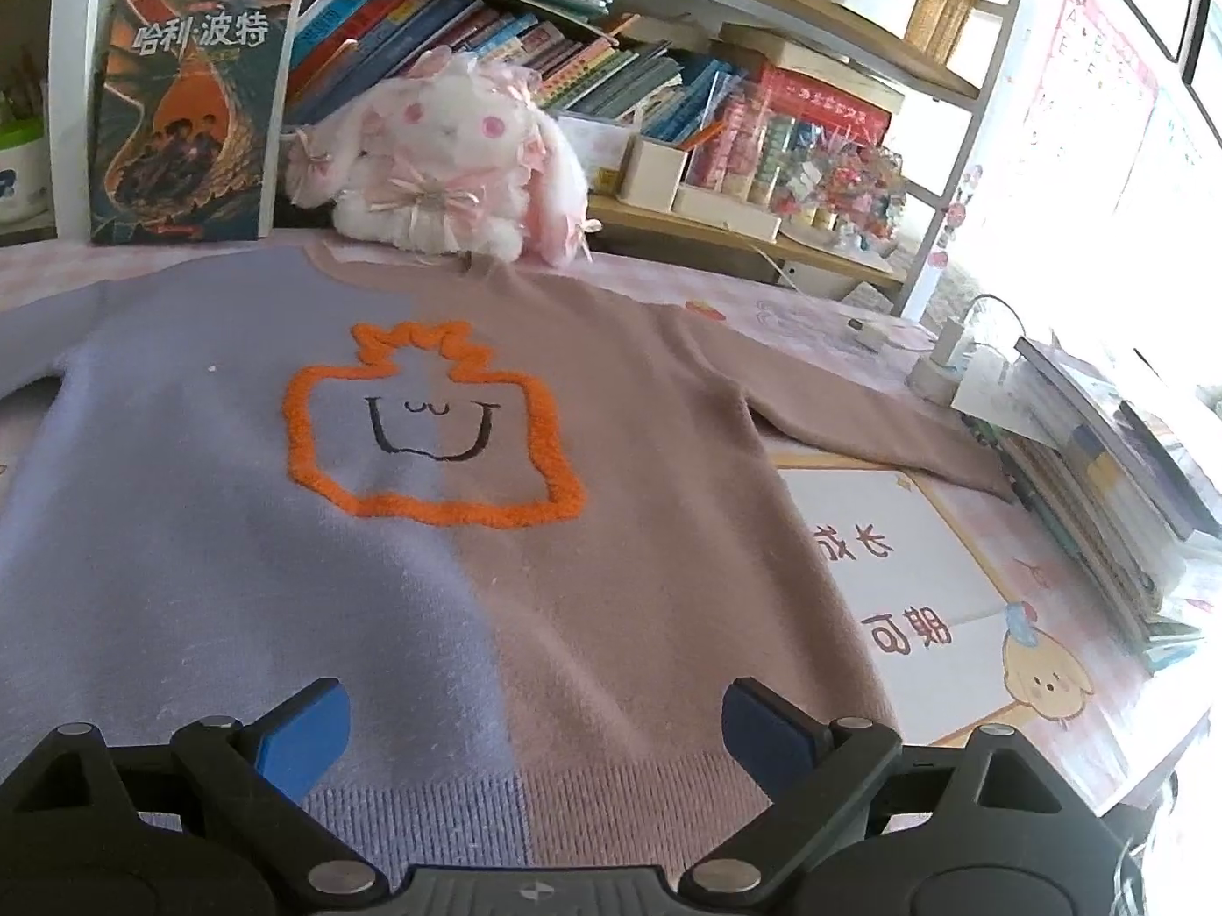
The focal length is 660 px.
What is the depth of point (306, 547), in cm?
23.9
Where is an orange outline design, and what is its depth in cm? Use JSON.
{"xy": [468, 359], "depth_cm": 36.8}
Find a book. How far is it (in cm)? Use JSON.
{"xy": [186, 134], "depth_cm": 39.0}
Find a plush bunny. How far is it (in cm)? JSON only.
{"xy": [444, 158], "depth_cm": 43.3}
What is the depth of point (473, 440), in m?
0.312
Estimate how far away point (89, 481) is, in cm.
23.8
